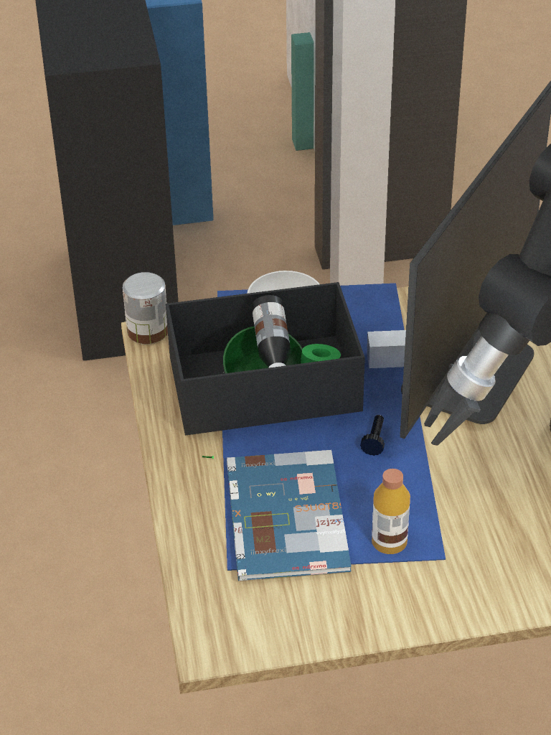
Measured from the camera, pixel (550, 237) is 2.0 m away.
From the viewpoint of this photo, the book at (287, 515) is 2.3 m away.
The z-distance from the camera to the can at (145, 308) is 2.6 m.
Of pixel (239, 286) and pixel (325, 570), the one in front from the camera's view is pixel (325, 570).
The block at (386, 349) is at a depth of 2.5 m.
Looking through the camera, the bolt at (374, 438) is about 2.4 m away.
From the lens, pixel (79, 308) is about 3.9 m away.
